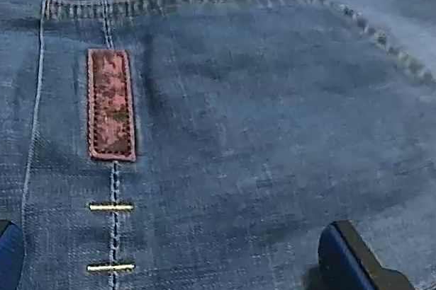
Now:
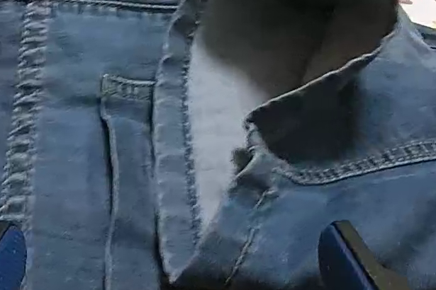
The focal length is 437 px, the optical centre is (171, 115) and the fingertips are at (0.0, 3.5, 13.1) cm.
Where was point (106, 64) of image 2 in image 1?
out of view
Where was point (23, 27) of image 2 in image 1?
out of view
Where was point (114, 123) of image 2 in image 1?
[47, 42]
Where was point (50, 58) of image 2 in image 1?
out of view
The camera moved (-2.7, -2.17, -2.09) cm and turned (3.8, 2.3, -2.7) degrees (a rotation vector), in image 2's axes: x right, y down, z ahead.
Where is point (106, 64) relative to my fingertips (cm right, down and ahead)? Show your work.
Same point in image 1: out of view, so can't triangulate
Estimated depth ≈ 19.8 cm
Right of the camera = (x − centre x) × depth ÷ focal length = (106 − 171) × 19.8 ÷ 437 = -2.9 cm
Down from the camera = (y − centre y) × depth ÷ focal length = (64 − 115) × 19.8 ÷ 437 = -2.3 cm
From the fingertips = (right, down, depth) − fingertips = (-2.9, -2.3, 19.8) − (0.0, 3.5, 13.1) = (-2.9, -5.8, 6.7) cm
Would the fingertips close on that exact spot? no
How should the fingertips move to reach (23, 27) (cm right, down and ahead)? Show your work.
Same point in image 1: out of view, so can't triangulate
Estimated depth ≈ 19.8 cm
Right of the camera ≈ -7.1 cm
Down from the camera ≈ -4.3 cm
From the fingertips = (right, down, depth) − fingertips = (-7.1, -4.3, 19.8) − (0.0, 3.5, 13.1) = (-7.1, -7.8, 6.7) cm
Would the fingertips close on that exact spot? no
